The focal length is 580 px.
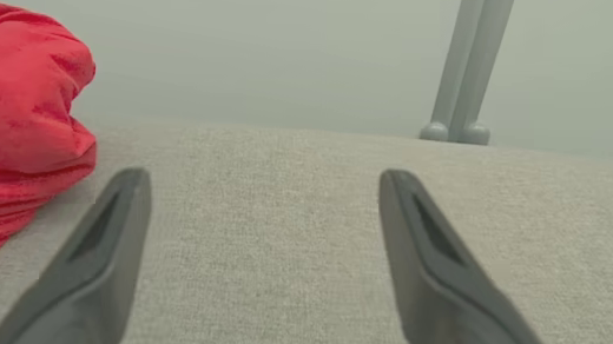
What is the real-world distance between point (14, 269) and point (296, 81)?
0.485m

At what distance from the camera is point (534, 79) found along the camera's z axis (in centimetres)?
71.6

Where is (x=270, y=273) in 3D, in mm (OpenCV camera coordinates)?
(-19, 51, 294)

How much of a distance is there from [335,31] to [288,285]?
453mm

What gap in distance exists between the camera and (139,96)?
2.322ft

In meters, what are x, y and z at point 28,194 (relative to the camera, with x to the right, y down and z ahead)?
(-0.143, 0.012, 0.285)

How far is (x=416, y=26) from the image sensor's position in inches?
26.92

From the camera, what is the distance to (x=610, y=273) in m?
0.334

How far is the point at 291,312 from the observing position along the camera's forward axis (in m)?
0.273

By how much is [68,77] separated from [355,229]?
0.183 metres

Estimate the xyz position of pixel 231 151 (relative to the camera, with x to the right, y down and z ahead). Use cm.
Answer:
(-5.3, -1.5, 40.2)

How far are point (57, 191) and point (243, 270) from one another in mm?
110

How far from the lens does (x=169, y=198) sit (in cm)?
34.1

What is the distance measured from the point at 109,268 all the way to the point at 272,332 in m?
0.187

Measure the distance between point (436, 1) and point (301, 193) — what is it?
0.401m

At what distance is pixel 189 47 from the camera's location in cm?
68.0

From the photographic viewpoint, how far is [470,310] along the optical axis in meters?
0.082

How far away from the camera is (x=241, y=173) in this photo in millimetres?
376
